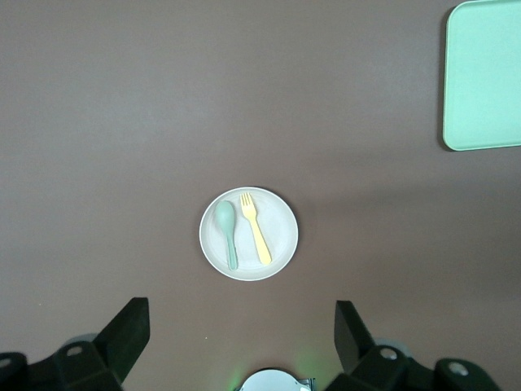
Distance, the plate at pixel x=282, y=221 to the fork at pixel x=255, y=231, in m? 0.059 m
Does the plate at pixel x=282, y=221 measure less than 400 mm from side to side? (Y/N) Y
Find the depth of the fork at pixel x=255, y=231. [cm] 65.1 cm
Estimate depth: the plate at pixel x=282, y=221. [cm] 65.1 cm
